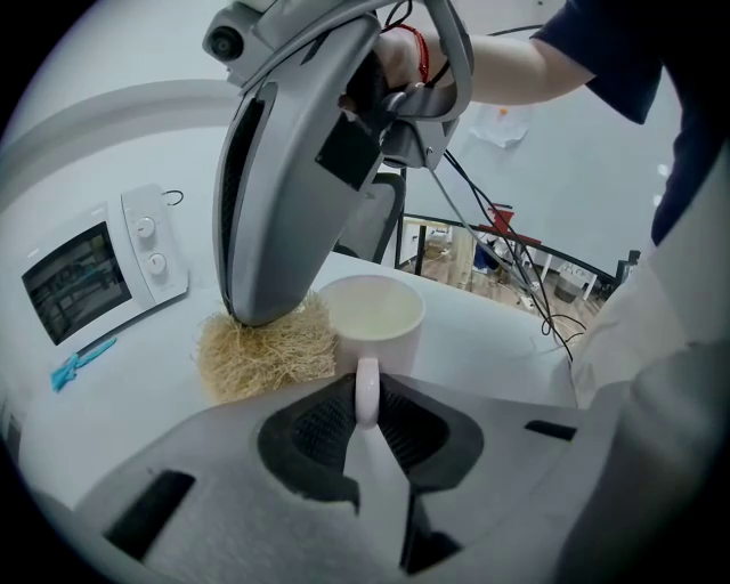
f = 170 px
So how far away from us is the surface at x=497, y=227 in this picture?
0.531 metres
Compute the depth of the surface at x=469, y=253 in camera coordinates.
1.498 metres
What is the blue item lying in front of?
The white microwave-like appliance
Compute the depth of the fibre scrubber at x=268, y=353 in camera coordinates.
0.078 metres
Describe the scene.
Two grey grippers are working over a white table, one at the handle of a pale mug and the other at a bundle of tan fibres. A white appliance with two knobs and a small blue item are on the left. A person in a dark short-sleeved top stands on the right, with a hand at the upper gripper.
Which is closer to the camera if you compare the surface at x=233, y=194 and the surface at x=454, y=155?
the surface at x=233, y=194
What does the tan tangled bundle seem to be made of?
Dry plant-like fibres
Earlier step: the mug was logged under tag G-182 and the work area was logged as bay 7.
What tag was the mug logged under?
G-182
